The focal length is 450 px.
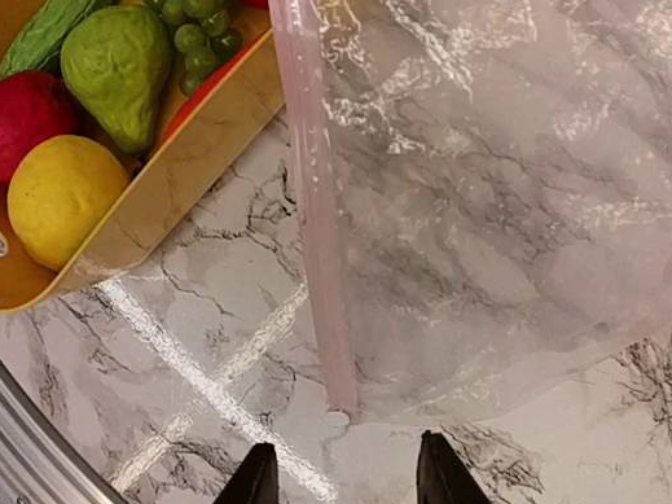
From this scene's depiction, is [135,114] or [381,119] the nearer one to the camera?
[135,114]

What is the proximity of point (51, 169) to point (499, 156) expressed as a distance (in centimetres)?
26.1

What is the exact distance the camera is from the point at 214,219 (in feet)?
0.88

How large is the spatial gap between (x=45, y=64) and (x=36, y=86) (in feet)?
0.16

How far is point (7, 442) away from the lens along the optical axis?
0.865 feet

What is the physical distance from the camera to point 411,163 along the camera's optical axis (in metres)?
0.27

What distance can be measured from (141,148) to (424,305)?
0.646 ft

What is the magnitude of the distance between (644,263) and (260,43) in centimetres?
29.0

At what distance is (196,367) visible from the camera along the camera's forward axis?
26.6 centimetres

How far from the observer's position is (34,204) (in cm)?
19.0

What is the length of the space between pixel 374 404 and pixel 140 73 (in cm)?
23.8

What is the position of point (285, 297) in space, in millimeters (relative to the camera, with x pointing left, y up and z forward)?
(30, -27, 266)

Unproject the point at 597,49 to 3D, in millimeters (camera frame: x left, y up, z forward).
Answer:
(-195, 148, 269)

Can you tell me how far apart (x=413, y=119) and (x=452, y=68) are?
1.80 inches

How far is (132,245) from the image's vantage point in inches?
8.03

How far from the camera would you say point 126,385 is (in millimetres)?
266

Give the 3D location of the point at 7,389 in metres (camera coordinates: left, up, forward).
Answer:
(0.249, -0.107, 0.265)

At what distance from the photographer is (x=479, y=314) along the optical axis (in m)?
0.27

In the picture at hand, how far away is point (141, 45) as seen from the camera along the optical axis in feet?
0.68

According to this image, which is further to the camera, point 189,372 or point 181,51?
point 189,372
